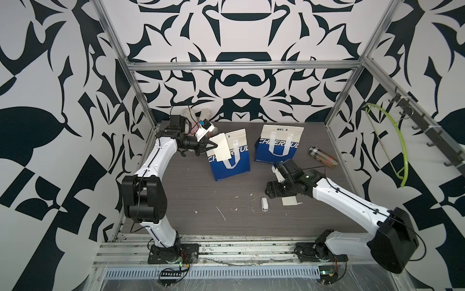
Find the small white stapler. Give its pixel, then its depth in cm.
(265, 206), 84.7 cm
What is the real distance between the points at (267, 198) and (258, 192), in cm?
5.3
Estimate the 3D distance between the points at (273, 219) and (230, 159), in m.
0.340
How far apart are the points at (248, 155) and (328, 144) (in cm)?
56.4
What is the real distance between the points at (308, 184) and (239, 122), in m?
0.766
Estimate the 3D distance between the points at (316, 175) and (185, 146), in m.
0.489
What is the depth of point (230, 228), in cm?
82.3
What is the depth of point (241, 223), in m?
0.834
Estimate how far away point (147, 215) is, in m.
0.482
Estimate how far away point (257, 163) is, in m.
1.019
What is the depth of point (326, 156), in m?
1.026
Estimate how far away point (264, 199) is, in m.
0.882
